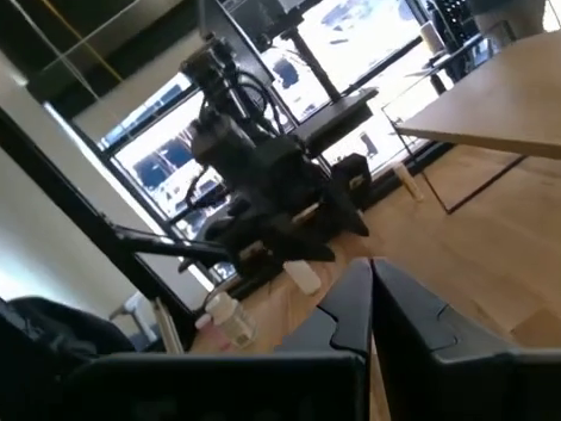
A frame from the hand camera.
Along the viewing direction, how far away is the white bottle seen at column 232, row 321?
578 mm

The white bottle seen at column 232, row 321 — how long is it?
87 mm

